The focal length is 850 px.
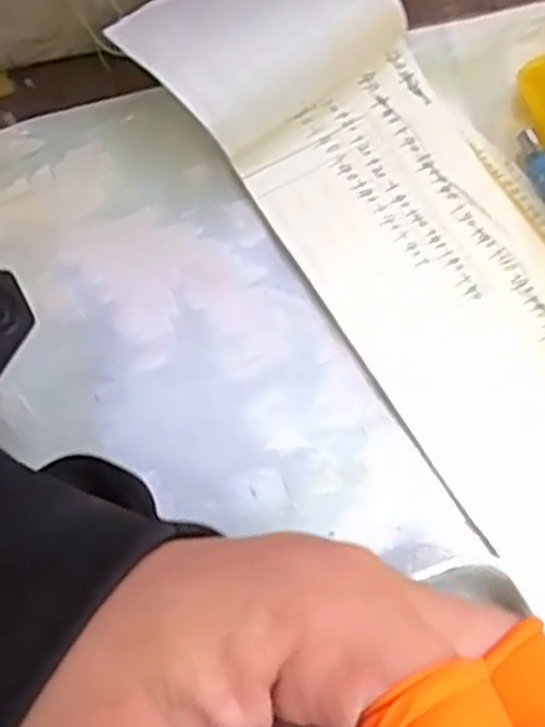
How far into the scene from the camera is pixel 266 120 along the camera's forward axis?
11.00 inches

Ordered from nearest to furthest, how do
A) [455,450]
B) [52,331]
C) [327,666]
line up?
1. [327,666]
2. [455,450]
3. [52,331]

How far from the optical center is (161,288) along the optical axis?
0.932 feet

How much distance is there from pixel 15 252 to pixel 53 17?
0.080 meters

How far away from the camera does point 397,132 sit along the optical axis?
11.64 inches

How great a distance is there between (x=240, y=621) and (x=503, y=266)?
0.639 ft

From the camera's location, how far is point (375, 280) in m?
0.279

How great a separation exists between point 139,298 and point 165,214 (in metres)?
0.033

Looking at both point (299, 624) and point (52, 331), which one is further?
point (52, 331)

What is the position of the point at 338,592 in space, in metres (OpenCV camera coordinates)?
(0.009, 0.032, 0.115)

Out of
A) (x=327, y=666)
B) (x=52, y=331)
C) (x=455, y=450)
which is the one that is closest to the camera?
(x=327, y=666)

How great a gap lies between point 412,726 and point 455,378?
0.169 m

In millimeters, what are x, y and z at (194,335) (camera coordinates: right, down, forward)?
(-25, -9, 276)

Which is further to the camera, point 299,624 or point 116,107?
point 116,107

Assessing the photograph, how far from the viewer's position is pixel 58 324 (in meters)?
0.281

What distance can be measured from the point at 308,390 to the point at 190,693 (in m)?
0.163

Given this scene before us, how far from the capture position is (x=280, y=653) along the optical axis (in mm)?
113

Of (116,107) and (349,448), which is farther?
(116,107)

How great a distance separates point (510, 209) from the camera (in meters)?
0.287

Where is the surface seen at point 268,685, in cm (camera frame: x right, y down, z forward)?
(-0.1, 4.4, 11.4)

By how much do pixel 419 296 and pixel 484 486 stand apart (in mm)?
66

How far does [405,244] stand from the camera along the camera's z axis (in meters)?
0.283

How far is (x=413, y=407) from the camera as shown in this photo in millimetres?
262
